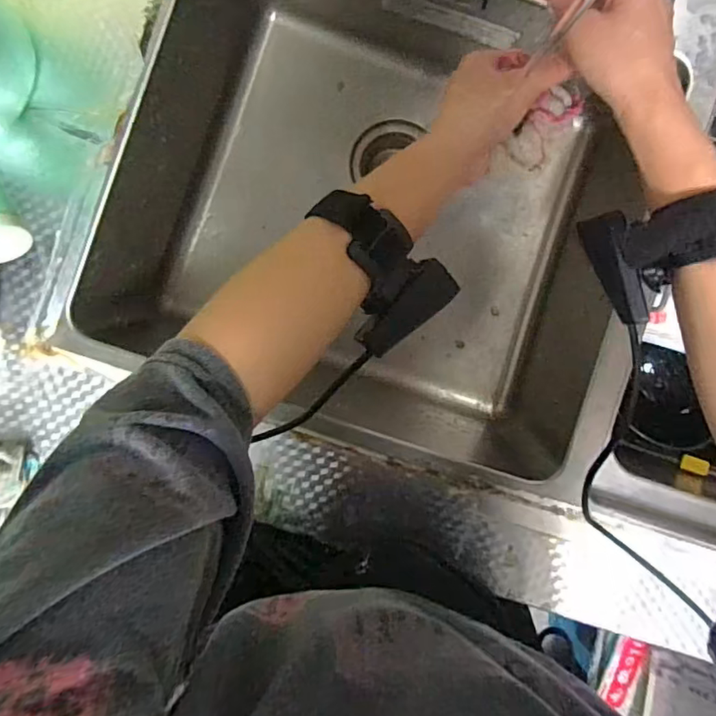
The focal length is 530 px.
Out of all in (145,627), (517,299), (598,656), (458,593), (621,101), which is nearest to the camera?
(145,627)

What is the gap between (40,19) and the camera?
1.438 feet

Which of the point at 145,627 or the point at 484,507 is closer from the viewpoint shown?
the point at 145,627

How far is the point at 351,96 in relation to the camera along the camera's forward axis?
2.041 feet

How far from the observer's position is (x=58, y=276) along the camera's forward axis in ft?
1.55

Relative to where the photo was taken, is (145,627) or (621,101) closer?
(145,627)

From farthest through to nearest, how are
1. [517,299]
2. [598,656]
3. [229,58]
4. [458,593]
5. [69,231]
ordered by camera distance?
[598,656] > [517,299] > [229,58] > [458,593] > [69,231]

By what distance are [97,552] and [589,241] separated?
0.962 feet

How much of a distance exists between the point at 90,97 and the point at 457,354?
0.48 meters

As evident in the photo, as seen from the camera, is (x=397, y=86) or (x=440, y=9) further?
(x=397, y=86)

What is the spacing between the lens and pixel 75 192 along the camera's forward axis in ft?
1.51

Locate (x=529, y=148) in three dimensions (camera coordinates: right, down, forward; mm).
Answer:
(118, -144, 336)

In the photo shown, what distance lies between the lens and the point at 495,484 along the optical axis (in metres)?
0.50

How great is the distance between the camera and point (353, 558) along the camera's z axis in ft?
1.68

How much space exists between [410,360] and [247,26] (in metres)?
0.44

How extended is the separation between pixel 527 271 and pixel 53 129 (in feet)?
1.72

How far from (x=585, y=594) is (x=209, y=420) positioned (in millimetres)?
405

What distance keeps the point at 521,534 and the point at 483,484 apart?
5.7cm

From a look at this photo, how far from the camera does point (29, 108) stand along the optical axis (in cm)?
44.3

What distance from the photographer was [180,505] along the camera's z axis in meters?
0.22

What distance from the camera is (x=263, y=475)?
0.50 meters

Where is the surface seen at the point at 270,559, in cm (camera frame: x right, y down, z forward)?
(-7.2, 16.5, 50.7)

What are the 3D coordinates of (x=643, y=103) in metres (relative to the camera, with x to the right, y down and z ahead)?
(0.163, -0.144, 0.269)
